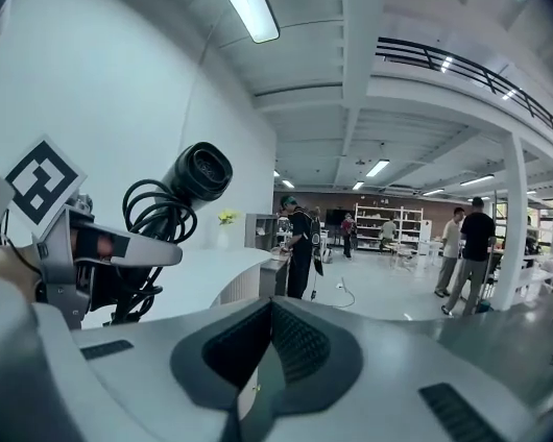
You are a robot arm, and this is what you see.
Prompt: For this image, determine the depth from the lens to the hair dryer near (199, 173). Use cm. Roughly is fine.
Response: Roughly 15 cm

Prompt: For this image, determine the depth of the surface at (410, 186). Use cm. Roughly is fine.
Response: Roughly 412 cm

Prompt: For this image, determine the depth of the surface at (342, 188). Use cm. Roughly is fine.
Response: Roughly 436 cm

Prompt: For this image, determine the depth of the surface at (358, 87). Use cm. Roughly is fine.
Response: Roughly 119 cm

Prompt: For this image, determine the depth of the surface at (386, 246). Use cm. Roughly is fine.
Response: Roughly 426 cm

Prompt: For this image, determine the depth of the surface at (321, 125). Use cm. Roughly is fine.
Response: Roughly 237 cm

